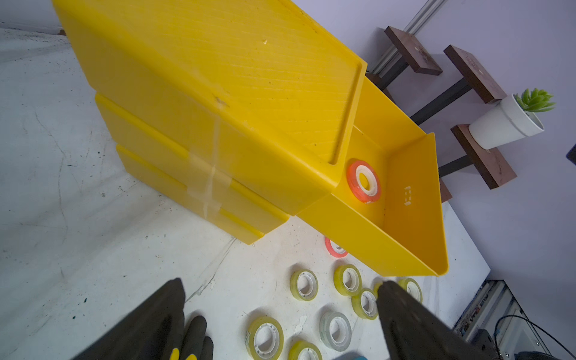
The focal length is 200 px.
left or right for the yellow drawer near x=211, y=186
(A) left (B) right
(A) left
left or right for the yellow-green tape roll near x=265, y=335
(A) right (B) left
(B) left
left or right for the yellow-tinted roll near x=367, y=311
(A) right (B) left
(A) right
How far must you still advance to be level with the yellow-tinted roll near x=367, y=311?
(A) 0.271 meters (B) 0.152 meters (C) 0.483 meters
(B) 0.152 meters
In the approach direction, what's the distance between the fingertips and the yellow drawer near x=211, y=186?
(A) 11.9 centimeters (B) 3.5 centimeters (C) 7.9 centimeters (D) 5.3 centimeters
(A) 11.9 centimeters
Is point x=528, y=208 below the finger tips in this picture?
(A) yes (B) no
(B) no
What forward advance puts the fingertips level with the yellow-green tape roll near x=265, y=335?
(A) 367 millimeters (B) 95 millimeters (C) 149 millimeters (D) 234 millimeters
(B) 95 millimeters
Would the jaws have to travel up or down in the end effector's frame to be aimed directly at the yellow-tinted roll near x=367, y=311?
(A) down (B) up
(A) down
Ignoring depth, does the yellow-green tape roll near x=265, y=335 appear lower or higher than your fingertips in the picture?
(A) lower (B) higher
(A) lower
